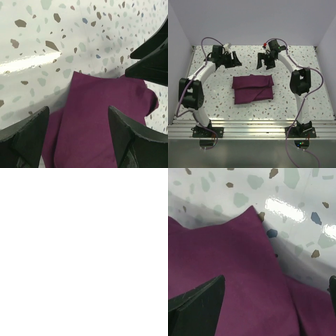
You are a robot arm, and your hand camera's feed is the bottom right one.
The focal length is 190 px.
- How much approach distance remains between the fingertips and the pack at (x=231, y=282) in centimetres? Digits only.
= 3.1
- Which way, and how far, should the hand shift sideways to be centered on the pack at (x=231, y=282) in centimetres? Digits only. Use signs: + is left.
= 5.1
